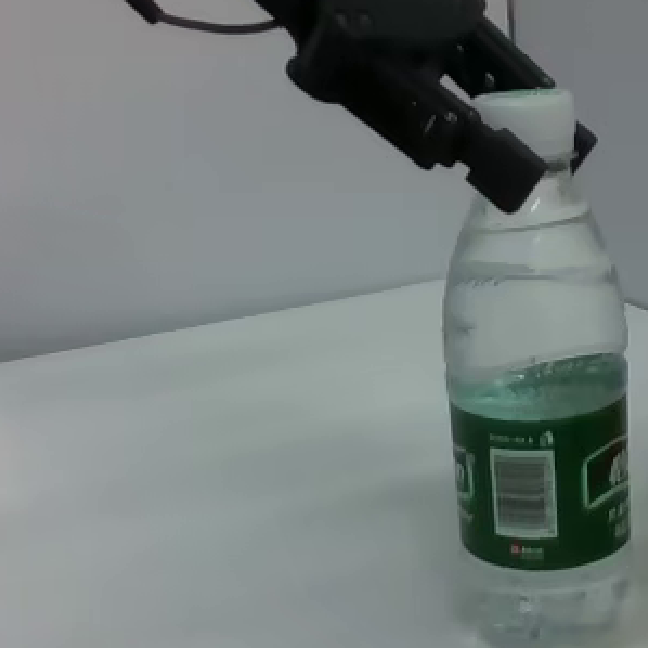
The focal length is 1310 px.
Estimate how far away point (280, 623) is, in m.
0.49
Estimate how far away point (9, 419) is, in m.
0.73
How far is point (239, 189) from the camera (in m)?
0.88
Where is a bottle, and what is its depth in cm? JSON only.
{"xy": [534, 295], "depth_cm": 42.1}
